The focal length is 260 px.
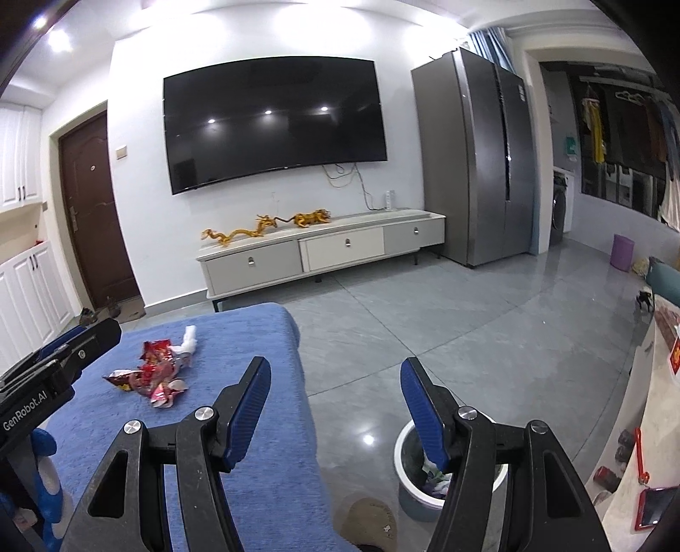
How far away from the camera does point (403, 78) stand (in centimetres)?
159.6

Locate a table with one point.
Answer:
(655, 424)

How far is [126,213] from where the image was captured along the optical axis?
1314 mm

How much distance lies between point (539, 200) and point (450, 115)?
119.4cm

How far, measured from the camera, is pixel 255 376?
10.1 cm

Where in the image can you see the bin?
[410, 467]

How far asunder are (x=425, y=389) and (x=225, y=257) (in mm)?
1542

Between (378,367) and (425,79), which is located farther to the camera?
(425,79)

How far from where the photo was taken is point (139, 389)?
316 millimetres

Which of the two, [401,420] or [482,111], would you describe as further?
[482,111]

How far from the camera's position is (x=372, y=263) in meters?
2.090

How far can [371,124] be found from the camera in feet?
5.325

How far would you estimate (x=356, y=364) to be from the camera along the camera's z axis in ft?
3.507

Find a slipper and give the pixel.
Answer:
(367, 520)

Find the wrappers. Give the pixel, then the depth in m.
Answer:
[155, 374], 0.352 m

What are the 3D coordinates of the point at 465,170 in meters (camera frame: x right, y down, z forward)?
(0.924, -0.898, 1.550)

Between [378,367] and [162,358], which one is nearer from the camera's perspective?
[162,358]

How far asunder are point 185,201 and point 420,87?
2044 millimetres

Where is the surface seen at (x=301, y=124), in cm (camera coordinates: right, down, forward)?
(-23.1, -115.1, 147.4)

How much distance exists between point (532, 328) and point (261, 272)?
1.610 meters

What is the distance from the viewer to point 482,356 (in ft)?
3.272
